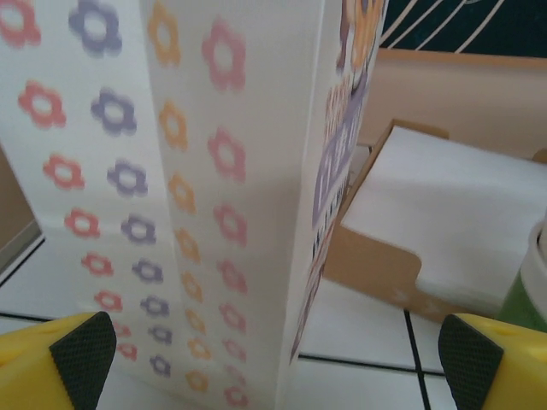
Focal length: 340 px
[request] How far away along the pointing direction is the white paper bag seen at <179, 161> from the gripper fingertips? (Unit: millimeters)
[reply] Approx. 26 millimeters.
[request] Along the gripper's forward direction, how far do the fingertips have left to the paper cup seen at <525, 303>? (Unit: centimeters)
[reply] Around 4.6 centimeters to go.
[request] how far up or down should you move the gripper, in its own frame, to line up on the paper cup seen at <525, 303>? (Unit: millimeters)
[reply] Move the gripper 32 millimeters down.
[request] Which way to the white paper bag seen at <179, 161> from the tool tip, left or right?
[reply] Left.
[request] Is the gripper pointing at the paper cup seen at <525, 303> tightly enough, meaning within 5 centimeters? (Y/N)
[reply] N
